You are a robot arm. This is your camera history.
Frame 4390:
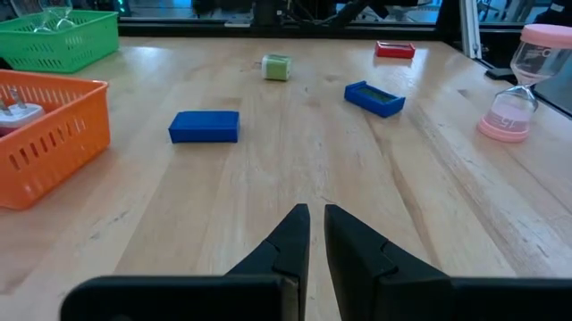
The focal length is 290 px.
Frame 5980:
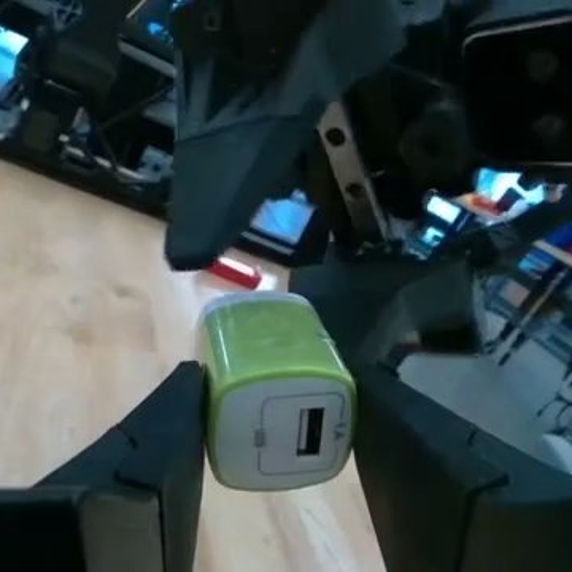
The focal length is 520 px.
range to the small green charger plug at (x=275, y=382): 9 cm
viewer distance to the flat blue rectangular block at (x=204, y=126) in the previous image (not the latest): 26 cm
